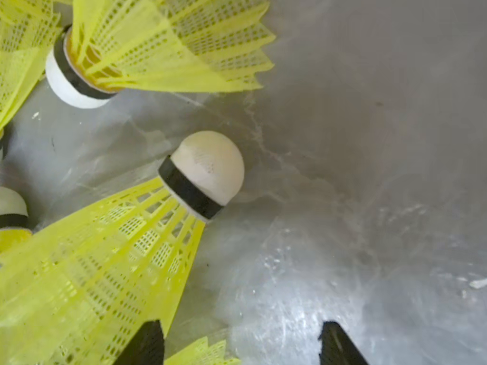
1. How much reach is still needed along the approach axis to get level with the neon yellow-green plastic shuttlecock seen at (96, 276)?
1.3 cm
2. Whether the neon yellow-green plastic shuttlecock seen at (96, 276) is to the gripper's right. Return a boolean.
false
